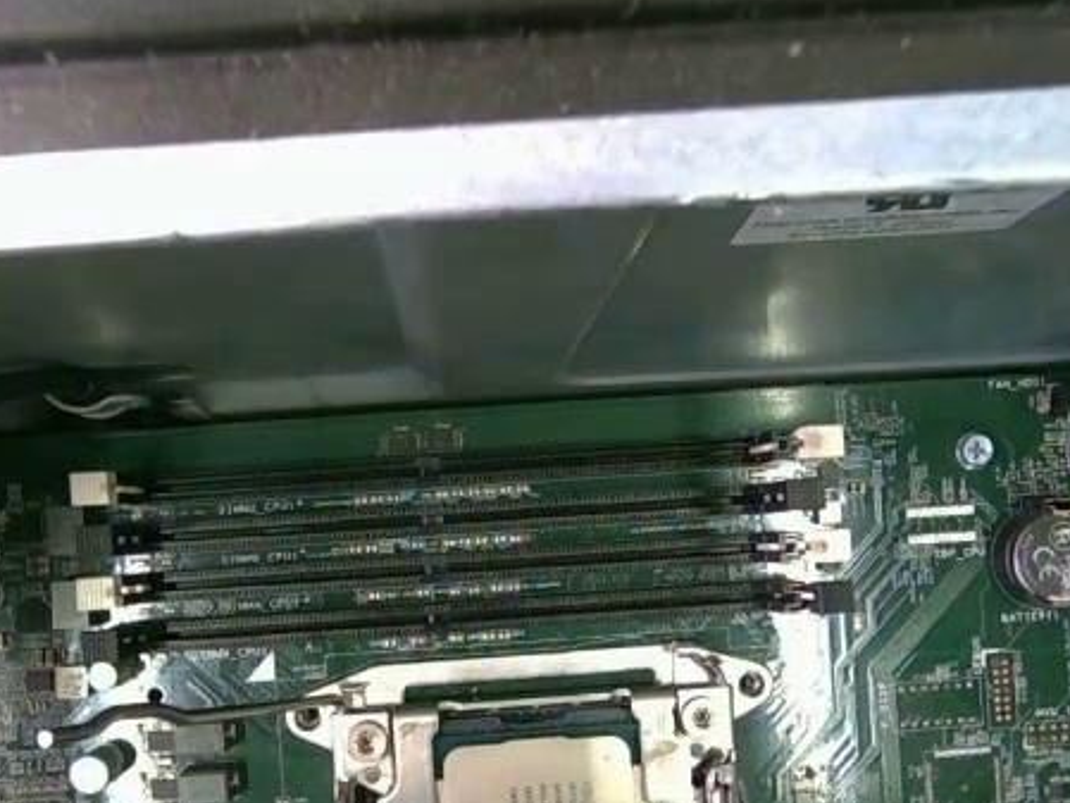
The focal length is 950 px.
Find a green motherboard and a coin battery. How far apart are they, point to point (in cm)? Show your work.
Green motherboard: at (911, 656), depth ≈ 20.2 cm
Coin battery: at (1054, 556), depth ≈ 19.7 cm
Offset across the image ≈ 3.5 cm
Depth offset = 20.2 - 19.7 = 0.5 cm
Straight-line distance = sqrt(offset across the image^2 + depth offset^2) = sqrt(3.5^2 + 0.5^2) = 3.5 cm
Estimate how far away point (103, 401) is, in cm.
17.6
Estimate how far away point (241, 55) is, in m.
0.051
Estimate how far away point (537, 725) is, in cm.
19.5
